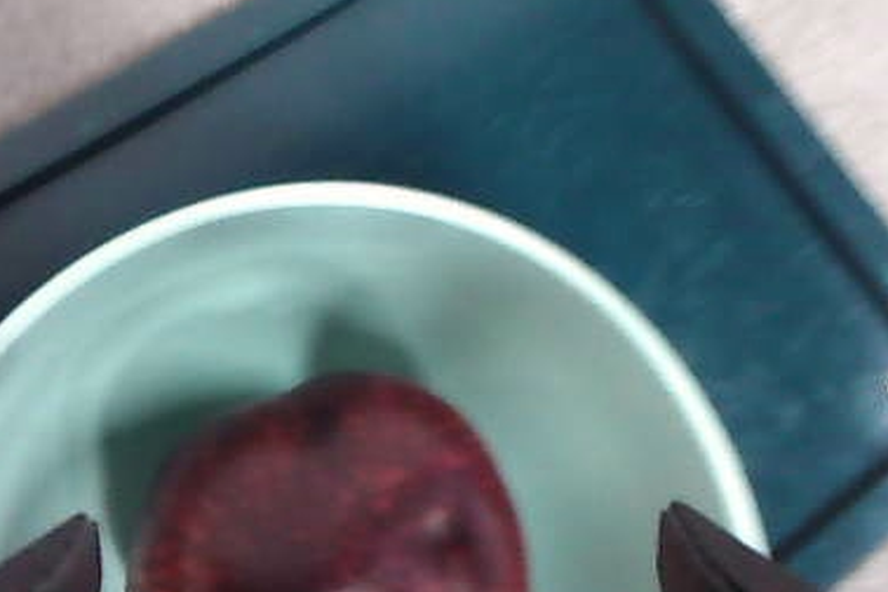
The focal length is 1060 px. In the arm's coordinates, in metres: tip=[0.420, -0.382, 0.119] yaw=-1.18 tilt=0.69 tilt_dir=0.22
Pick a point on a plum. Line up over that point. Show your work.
Plum: pixel (327, 574)
Where the gripper would land: (364, 556)
Gap right in the image ≈ -0.004 m
Gap up in the image ≈ -0.003 m
Image right, in the arm's axes = (cos(yaw), sin(yaw)) = (cos(-1.18), sin(-1.18)) = (0.381, -0.925)
Image up, in the arm's axes = (-sin(yaw), cos(yaw)) = (0.925, 0.381)
Move = gap right × image right + gap up × image up = -0.004 × (0.381, -0.925) + (-0.003) × (0.925, 0.381) = (-0.004, 0.003) m
Target = tip + move = (0.420, -0.382) + (-0.004, 0.003) = (0.416, -0.379) m
Length of the move = √((-0.004)² + 0.003²) = 0.005 m
Lined up already (within 0.02 m)? 0.005 < 0.02, so yes
